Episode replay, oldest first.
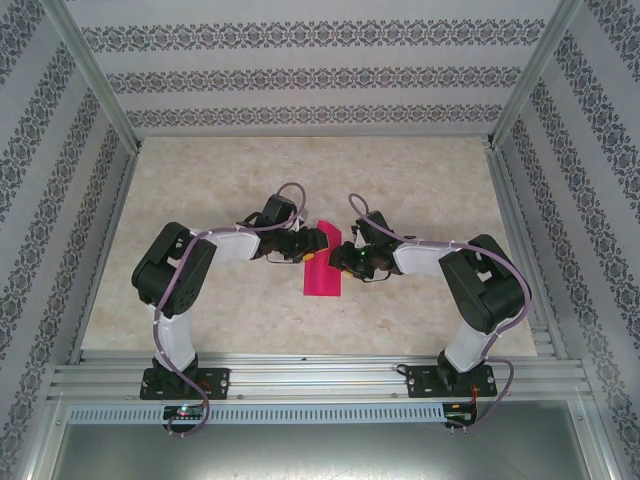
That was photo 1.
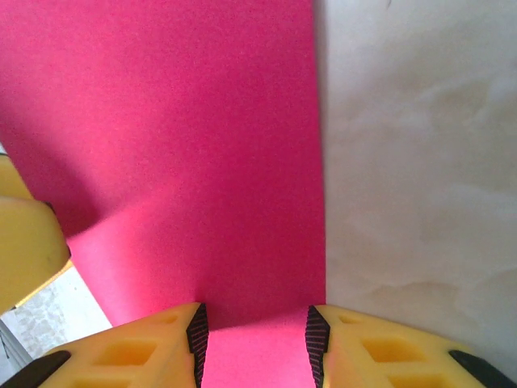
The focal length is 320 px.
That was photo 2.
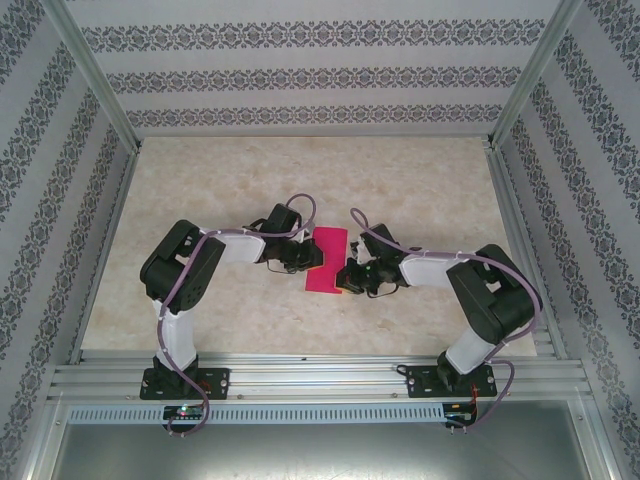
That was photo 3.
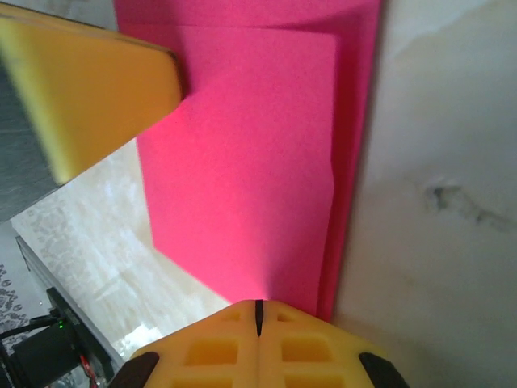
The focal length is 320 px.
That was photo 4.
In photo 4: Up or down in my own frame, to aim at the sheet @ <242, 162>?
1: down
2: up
2

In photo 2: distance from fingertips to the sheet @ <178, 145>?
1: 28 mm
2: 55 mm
2

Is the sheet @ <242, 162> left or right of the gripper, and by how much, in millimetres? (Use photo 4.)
5 mm to the left.

